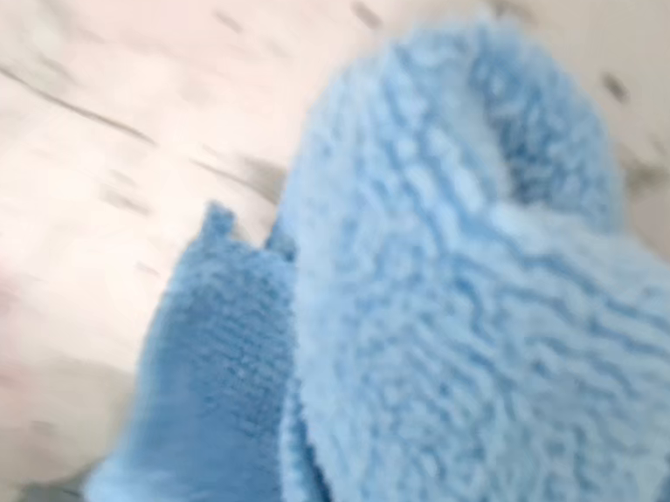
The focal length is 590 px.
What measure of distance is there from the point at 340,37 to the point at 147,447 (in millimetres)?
65

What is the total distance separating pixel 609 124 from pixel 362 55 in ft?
0.132

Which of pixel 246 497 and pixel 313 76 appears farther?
pixel 313 76

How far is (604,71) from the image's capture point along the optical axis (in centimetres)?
8.7

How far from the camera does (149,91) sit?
0.378 ft

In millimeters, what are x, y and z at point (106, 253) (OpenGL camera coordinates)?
(-42, -2, -126)

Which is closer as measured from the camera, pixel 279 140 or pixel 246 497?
pixel 246 497

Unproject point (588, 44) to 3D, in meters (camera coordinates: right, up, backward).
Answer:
(0.038, 0.029, -0.087)

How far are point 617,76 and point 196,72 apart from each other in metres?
0.069

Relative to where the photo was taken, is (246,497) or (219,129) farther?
(219,129)

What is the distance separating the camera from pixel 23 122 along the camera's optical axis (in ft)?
0.413

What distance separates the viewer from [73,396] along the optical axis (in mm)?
137

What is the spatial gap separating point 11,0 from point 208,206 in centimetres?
4.5

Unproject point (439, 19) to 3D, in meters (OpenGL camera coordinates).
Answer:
(0.017, 0.033, -0.095)

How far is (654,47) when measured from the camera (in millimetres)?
84

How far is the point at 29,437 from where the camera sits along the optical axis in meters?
0.144

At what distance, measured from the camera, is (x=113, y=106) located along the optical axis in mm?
118

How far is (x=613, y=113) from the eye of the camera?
0.288 ft

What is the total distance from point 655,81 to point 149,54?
0.272 ft

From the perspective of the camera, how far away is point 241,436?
8.2 cm

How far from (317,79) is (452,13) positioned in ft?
0.078
